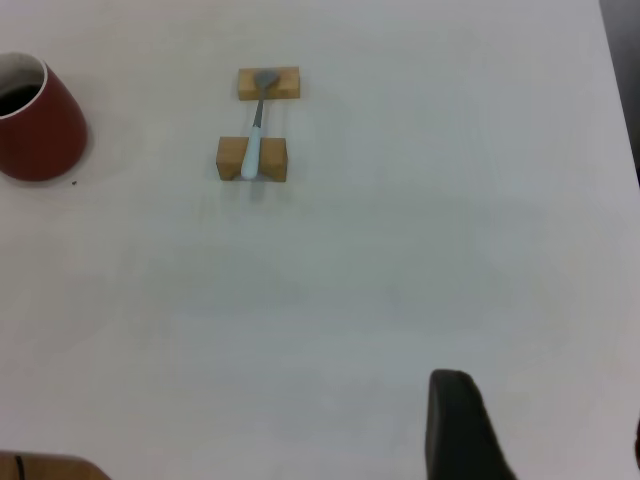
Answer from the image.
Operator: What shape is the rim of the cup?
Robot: Round
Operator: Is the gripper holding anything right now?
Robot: No, nothing
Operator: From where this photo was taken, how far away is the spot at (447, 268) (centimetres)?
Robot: 52.3
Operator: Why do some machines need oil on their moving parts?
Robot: Oil reduces friction, so the parts move smoothly and wear out more slowly.
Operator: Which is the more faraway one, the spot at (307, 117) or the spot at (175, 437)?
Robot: spot at (307, 117)
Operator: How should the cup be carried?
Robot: Keep it upright to avoid spills
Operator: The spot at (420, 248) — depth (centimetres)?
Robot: 53.4
